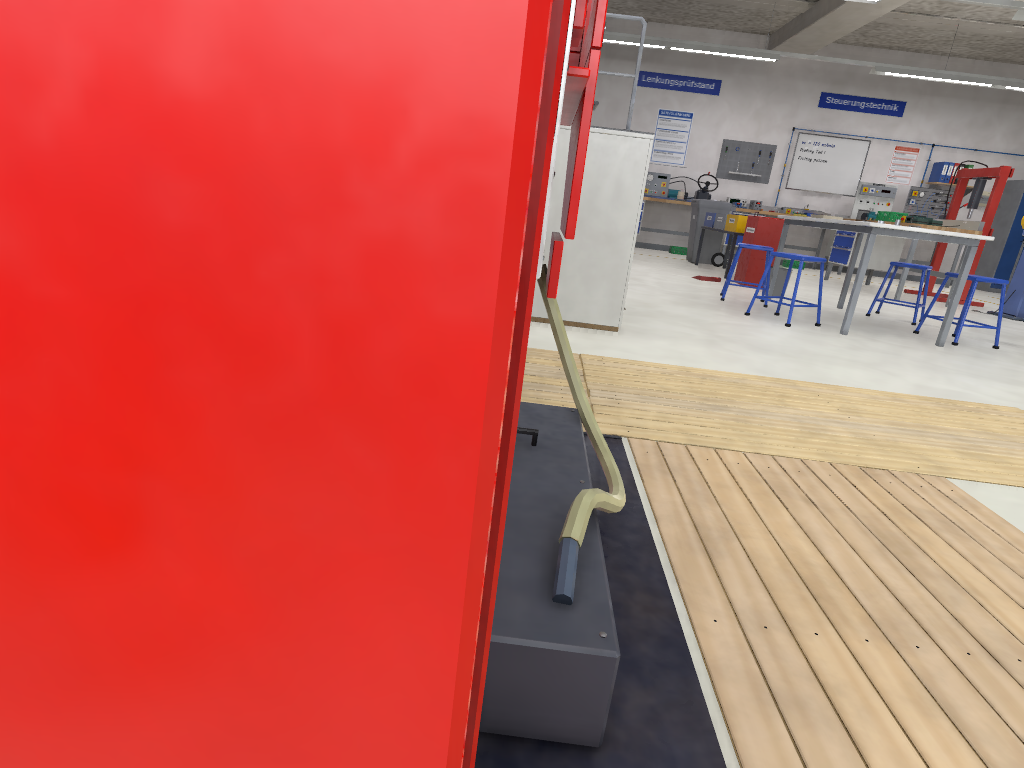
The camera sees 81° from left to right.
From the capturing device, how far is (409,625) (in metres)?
0.19

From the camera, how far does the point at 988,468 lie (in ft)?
6.28

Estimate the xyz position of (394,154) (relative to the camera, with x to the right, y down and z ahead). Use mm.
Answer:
(-30, -58, 151)

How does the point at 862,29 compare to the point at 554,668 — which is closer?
the point at 554,668

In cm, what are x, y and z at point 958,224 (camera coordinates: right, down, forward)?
(507.7, -181.4, 681.3)

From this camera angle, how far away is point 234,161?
15.4 cm

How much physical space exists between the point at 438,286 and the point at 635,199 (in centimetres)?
315.5

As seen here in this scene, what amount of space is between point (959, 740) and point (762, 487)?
2.524ft

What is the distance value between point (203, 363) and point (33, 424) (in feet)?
0.19

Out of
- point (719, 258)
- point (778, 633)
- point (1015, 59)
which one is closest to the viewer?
point (778, 633)

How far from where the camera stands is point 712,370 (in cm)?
272.2

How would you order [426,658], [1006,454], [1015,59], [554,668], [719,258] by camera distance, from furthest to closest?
[1015,59]
[719,258]
[1006,454]
[554,668]
[426,658]

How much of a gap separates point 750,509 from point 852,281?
8.82 metres

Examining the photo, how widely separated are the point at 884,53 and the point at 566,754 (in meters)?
12.00

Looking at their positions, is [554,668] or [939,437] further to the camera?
[939,437]

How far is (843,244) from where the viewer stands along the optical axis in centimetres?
810.0

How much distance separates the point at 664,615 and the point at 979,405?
2.47 meters

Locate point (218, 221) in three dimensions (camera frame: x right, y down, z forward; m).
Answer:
(-0.078, -0.043, 0.159)

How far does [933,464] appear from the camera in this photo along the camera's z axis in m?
1.89

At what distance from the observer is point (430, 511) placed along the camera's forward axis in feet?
0.59

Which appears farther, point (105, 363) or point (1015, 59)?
point (1015, 59)

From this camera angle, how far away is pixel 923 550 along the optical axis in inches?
53.52

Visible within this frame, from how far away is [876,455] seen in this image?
1910 millimetres
